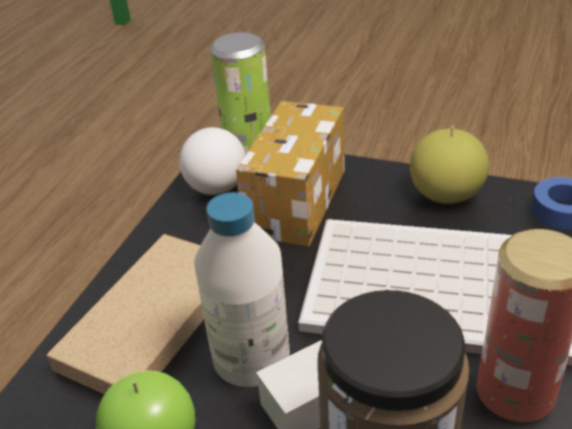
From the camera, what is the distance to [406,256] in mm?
604

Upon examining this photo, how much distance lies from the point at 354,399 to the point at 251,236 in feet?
0.47

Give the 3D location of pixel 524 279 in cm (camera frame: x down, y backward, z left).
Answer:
(3.8, -41.1, -13.7)

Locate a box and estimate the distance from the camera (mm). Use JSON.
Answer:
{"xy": [135, 319], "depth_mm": 559}

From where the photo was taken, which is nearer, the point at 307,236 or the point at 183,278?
the point at 183,278

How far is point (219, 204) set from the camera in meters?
0.46

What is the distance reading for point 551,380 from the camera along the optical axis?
1.505 ft

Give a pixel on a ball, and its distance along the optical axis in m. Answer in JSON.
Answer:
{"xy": [211, 161], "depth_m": 0.673}

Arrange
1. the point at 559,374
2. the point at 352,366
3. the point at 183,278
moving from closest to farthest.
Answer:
1. the point at 352,366
2. the point at 559,374
3. the point at 183,278

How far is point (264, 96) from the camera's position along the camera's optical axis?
70.6 cm

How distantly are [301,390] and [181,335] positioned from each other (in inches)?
4.90

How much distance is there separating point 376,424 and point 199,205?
391 millimetres

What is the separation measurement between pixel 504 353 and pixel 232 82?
0.37 metres

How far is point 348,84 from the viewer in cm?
231.3

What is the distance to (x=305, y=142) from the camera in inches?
25.32

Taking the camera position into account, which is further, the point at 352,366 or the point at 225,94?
the point at 225,94

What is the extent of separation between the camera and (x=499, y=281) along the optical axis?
0.43 metres

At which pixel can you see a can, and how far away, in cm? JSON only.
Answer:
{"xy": [241, 85], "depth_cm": 68.4}

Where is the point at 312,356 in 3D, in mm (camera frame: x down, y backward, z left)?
(100, -498, -19)

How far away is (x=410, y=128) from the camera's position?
2.08 meters
